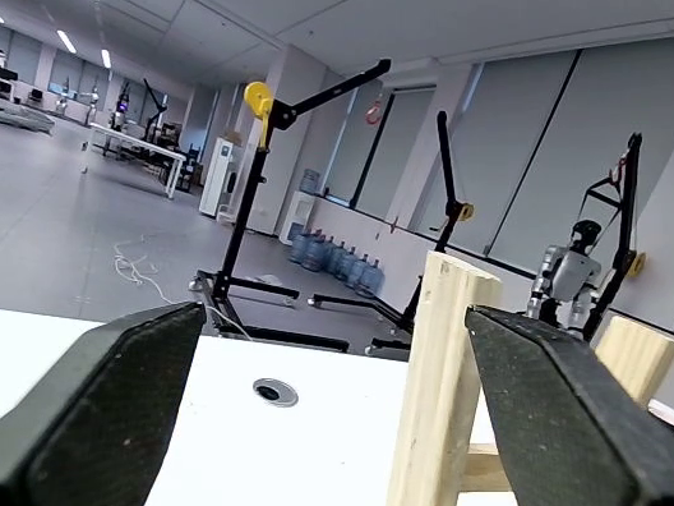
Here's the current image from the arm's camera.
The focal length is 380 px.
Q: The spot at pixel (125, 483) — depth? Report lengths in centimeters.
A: Depth: 6.3 cm.
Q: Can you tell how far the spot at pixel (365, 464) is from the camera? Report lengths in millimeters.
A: About 388 mm from the camera.
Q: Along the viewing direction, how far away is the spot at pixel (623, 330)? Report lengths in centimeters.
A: 16.7 cm or so.
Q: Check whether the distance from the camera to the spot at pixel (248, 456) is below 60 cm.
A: Yes.
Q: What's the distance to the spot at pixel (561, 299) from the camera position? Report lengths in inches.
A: Close to 72.4 in.
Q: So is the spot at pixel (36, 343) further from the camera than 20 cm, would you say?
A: Yes.
